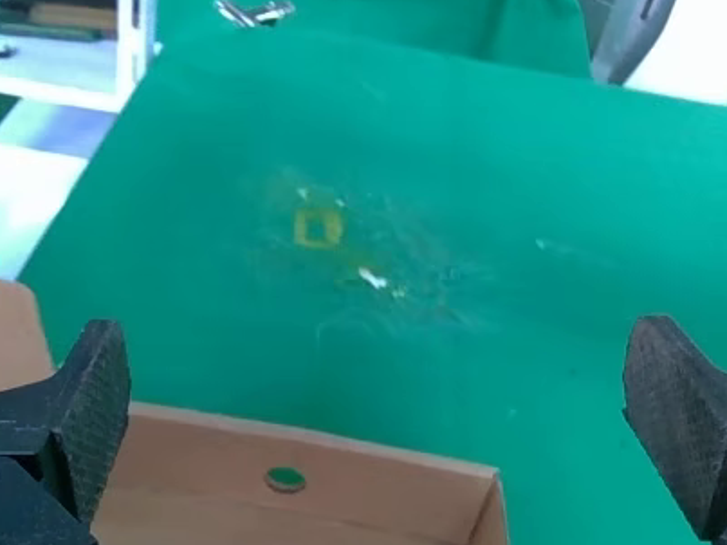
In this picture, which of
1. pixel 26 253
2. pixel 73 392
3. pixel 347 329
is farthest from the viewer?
pixel 26 253

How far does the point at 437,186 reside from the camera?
559mm

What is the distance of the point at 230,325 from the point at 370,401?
88mm

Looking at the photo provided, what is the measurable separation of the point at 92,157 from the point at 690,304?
40.0 cm

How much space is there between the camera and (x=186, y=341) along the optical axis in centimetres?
41.2

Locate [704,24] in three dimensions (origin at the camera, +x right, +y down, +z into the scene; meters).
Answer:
(0.702, -0.511, 1.664)

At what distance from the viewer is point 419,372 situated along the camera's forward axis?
0.42 meters

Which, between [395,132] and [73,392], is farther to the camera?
[395,132]

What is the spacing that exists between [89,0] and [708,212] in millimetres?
1340

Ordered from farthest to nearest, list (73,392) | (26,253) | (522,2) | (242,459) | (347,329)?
(522,2) > (26,253) > (347,329) > (242,459) > (73,392)

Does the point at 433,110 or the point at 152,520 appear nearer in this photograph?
the point at 152,520

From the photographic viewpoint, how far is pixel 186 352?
407 millimetres

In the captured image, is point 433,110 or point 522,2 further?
point 522,2

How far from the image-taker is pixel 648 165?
0.63m

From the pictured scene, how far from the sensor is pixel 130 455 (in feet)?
1.06

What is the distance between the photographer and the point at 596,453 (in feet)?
1.32

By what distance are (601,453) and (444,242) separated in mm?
170

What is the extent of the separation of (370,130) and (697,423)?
488 mm

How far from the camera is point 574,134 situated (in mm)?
647

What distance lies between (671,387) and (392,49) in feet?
2.00

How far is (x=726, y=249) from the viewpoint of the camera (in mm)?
559

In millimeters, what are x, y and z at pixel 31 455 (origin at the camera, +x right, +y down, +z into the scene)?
(-47, 26, 109)

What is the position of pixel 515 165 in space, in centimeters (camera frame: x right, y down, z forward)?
(11.3, -8.0, 59.8)
